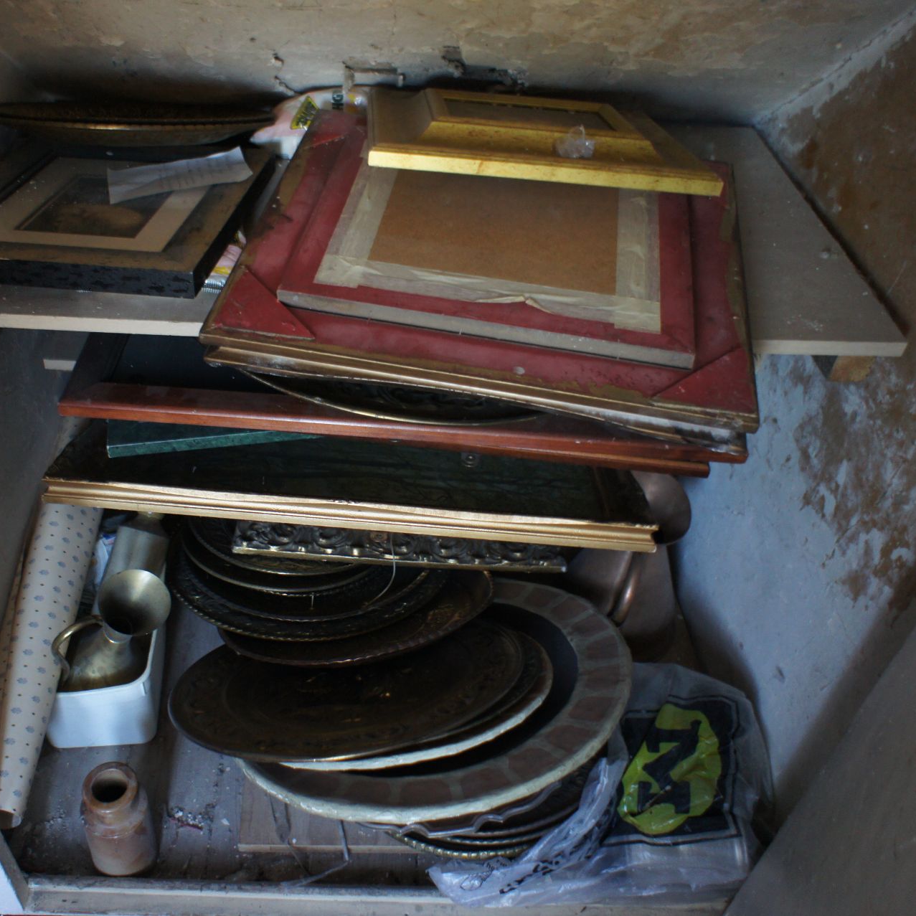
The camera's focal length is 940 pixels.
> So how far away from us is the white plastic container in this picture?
94.8 centimetres
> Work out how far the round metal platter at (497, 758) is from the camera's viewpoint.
84.3 centimetres
